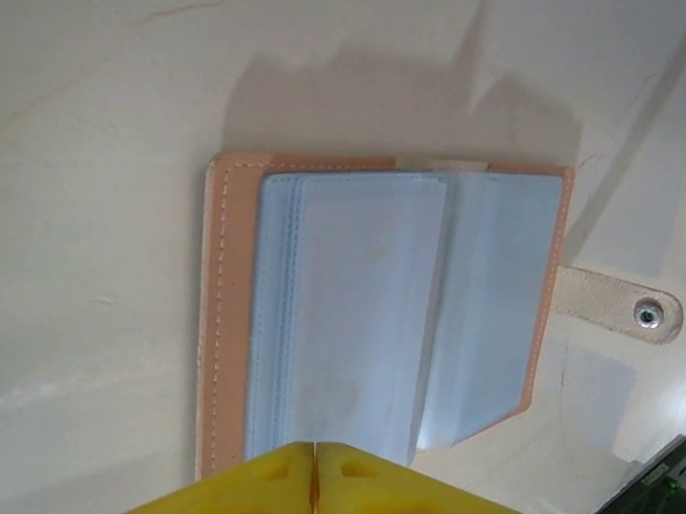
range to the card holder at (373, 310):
150 mm
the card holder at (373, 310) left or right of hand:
right
